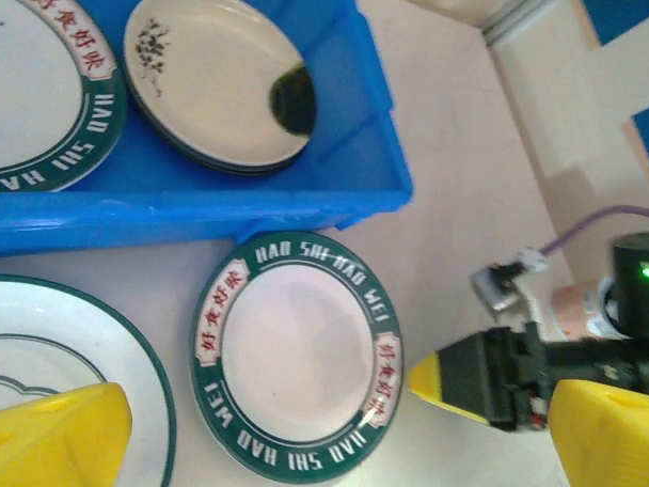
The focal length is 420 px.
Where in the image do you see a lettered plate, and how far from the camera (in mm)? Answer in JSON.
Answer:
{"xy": [43, 98], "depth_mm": 263}

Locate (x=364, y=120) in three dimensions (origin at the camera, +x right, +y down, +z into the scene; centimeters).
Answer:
(3.1, -9.5, 32.5)

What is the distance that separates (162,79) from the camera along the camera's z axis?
306 mm

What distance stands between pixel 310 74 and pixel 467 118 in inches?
11.51

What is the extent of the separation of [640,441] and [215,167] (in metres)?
0.283

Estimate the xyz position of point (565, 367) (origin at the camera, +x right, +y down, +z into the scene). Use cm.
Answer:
(16.9, 8.7, 28.8)

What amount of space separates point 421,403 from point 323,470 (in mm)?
124

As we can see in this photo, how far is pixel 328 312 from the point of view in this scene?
1.143 ft

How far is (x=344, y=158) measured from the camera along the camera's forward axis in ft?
1.134

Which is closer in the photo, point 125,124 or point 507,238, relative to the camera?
point 125,124

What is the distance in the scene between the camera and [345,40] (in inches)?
13.18

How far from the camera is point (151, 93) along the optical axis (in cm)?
29.0

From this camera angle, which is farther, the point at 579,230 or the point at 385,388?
the point at 579,230

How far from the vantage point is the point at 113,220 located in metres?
0.189

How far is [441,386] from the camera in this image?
11.96 inches

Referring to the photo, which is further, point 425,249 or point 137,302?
point 425,249

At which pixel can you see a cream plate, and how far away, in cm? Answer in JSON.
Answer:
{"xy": [208, 82], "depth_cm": 32.6}

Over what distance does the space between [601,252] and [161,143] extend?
24.65 inches

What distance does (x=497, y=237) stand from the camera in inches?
20.68
